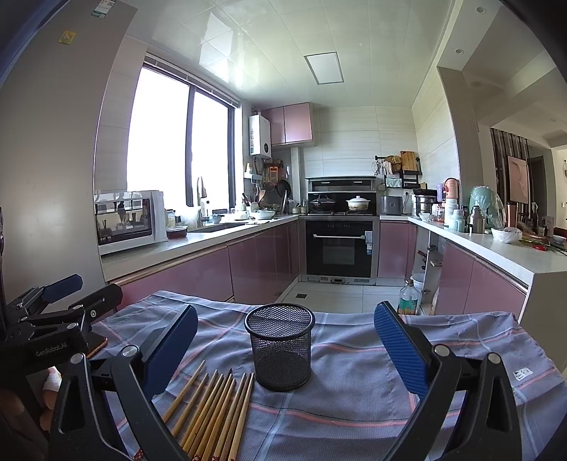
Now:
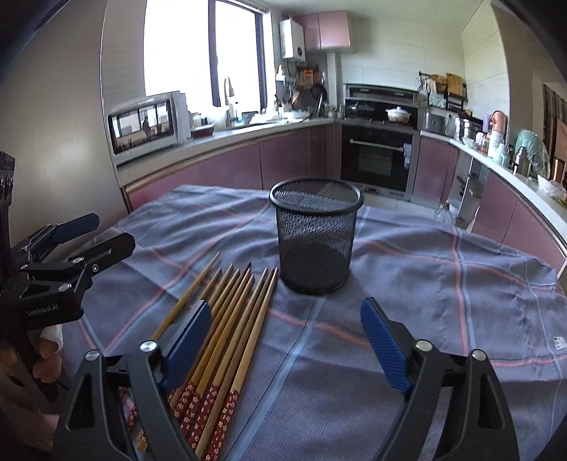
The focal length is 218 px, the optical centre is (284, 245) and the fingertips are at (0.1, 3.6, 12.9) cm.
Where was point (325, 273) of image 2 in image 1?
[291, 374]
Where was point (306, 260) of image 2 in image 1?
[275, 365]
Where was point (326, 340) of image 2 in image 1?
[295, 422]
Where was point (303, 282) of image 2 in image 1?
[274, 382]
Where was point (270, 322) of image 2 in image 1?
[252, 413]
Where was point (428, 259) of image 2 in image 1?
[378, 350]
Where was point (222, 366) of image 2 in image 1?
[219, 444]
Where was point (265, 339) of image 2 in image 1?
[249, 424]
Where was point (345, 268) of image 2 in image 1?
[307, 369]
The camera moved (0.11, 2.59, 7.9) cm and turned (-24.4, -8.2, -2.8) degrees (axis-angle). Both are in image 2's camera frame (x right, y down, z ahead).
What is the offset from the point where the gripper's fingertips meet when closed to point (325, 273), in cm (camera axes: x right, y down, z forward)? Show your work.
Same point in image 1: (291, 374)
Lens distortion: too large to triangulate
Depth by eye ~ 21.2 cm
Right of the camera = (x - centre x) * depth / focal length = (325 - 284) * 21.2 / 218 = 4.0 cm
Down from the camera = (y - centre y) * depth / focal length = (273 - 245) * 21.2 / 218 = 2.7 cm
From the fingertips = (right, down, depth) - fingertips = (4.0, 2.7, 21.2) - (0.1, 3.6, 12.9) = (3.9, -0.9, 8.3) cm
Between the fingers? no
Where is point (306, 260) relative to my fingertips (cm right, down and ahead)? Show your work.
Same point in image 1: (275, 365)
Lens distortion: too large to triangulate
Depth by eye ~ 20.6 cm
Right of the camera = (x - centre x) * depth / focal length = (306 - 284) * 20.6 / 218 = 2.1 cm
Down from the camera = (y - centre y) * depth / focal length = (260 - 245) * 20.6 / 218 = 1.4 cm
From the fingertips = (right, down, depth) - fingertips = (2.1, 1.4, 20.6) - (0.1, 3.6, 12.9) = (2.0, -2.2, 7.7) cm
Between the fingers? no
